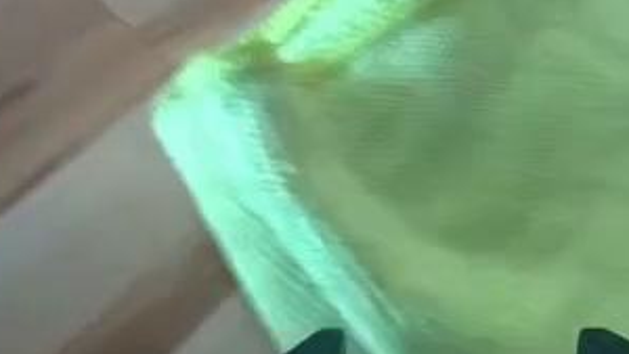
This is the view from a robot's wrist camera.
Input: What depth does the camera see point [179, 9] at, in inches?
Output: About 6.9 in
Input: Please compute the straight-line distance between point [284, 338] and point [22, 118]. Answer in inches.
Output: About 2.9 in
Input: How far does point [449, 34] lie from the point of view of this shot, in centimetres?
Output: About 17.4 cm
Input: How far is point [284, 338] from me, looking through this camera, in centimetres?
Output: About 14.3 cm
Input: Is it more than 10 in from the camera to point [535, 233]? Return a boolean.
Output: False
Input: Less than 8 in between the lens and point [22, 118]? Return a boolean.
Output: True
